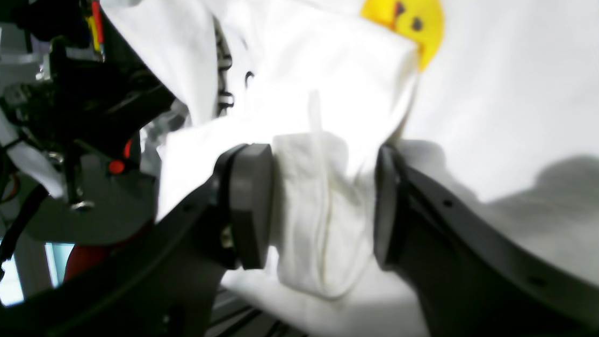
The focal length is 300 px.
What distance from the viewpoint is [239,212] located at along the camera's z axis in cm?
8.6

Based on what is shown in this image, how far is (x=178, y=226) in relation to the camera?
0.240 feet

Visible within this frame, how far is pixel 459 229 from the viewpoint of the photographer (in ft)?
0.21

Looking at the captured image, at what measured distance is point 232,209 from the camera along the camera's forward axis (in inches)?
3.39

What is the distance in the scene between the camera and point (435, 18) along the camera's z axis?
10.7 centimetres

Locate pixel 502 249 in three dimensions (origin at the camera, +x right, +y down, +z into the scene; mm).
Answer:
(42, 17, 58)

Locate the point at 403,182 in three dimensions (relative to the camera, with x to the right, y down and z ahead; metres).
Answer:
(0.030, 0.004, 0.082)

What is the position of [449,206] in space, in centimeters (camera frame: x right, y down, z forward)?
(3.9, 1.0, 7.3)

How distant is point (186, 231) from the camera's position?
2.79 inches

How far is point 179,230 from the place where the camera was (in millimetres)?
71

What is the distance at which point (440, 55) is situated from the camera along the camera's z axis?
0.334ft

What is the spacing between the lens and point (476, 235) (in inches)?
2.46
